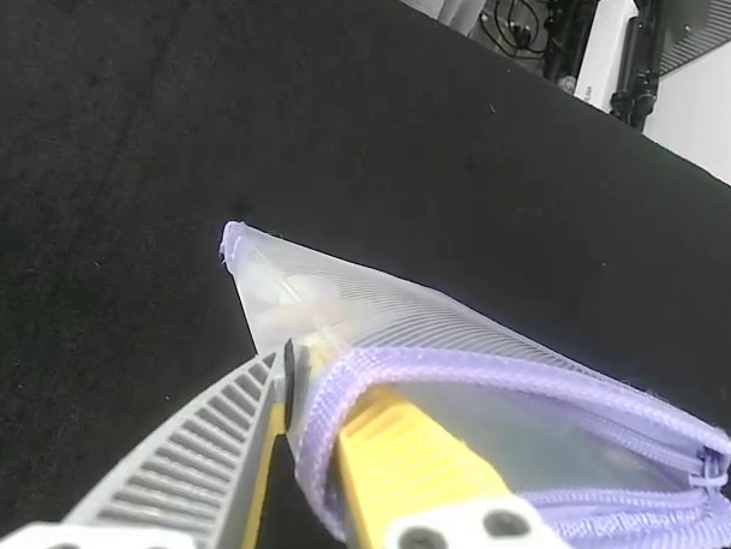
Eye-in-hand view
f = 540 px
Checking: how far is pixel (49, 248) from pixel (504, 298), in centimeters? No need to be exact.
The distance is about 27 cm.
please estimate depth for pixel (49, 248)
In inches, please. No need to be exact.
Estimated at 11 in.
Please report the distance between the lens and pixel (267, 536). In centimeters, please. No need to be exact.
The camera is 30 cm from pixel (267, 536).
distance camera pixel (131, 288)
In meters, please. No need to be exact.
I'd estimate 0.29 m.
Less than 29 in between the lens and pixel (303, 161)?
yes
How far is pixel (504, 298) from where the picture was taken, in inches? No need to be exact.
14 in from the camera.
